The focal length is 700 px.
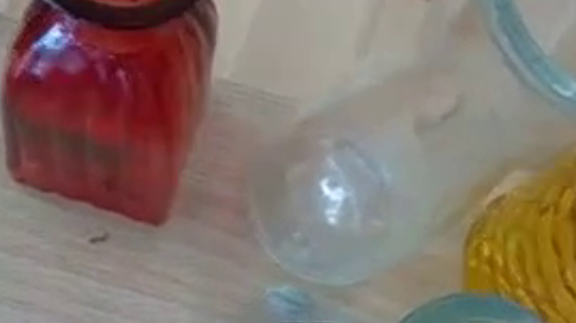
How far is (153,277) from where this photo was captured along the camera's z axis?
0.221 meters

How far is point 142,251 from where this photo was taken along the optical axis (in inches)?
8.75

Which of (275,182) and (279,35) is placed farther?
(279,35)

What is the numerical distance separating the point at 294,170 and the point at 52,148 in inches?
3.46

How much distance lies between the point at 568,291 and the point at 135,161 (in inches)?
4.80

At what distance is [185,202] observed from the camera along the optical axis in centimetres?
23.1

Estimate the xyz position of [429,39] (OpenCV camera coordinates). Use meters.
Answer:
(0.063, -0.054, 0.326)

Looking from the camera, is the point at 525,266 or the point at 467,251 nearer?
the point at 525,266

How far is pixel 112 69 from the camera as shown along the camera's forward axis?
0.156 metres

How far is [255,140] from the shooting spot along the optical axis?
24.6 cm

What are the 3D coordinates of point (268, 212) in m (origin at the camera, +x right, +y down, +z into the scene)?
(-0.007, 0.018, 0.238)

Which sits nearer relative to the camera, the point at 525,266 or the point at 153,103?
the point at 153,103

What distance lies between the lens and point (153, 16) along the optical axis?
0.128 m

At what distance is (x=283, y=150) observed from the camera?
0.246 metres

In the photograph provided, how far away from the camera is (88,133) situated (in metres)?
0.175

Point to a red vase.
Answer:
[105, 41]

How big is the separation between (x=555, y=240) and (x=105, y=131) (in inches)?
4.82

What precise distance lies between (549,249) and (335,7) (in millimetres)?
163
